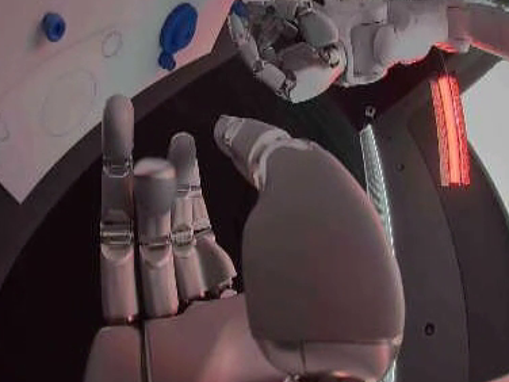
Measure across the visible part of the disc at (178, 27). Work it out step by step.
True span ≈ 5.9 cm
Endpoints: (172, 55), (185, 3)
Apparent span = √((185 − 172)² + (55 − 3)²) = 54 px
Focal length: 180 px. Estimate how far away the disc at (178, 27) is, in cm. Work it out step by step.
Distance from the camera = focal length × true span / apparent span = 180 × 5.9 / 54 = 19.7 cm
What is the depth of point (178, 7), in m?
0.168
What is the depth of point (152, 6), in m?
0.137
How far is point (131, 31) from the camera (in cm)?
13.9
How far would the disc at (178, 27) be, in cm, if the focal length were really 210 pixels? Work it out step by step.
Distance from the camera = focal length × true span / apparent span = 210 × 5.9 / 54 = 22.9 cm
